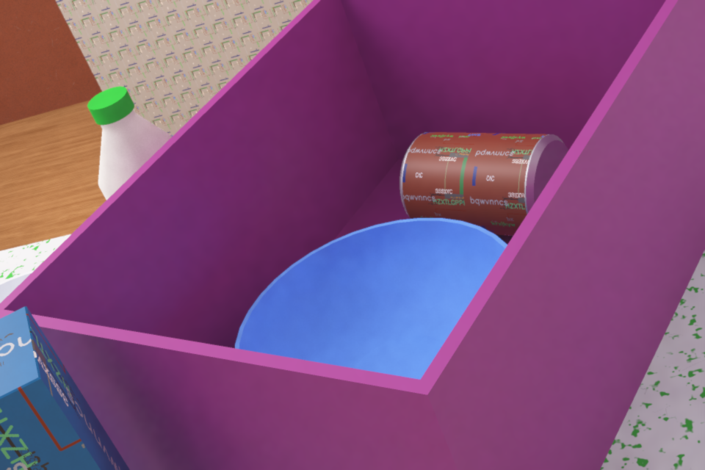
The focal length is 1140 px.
What depth does the camera see the can at column 478, row 176 at?
=> 0.800 m
Distance of the point at column 296, row 3 from the lens?
=> 2.748 m
How much distance separates the camera from the point at column 524, row 259?
=> 0.547 m
i need the depth for the point at column 429, row 28
=> 0.871 m
Can you tell how far the point at column 369, row 374 is from the camera?
=> 0.505 m
Between the point at column 398, row 6 and the point at column 114, row 314, what's closest to the camera?
=> The point at column 114, row 314
How far back from the lens is the point at column 671, row 253?
=> 0.710 m
If you stretched a string from the can at column 478, row 176 straight to the point at column 114, row 314, how long would it be?
=> 0.268 m
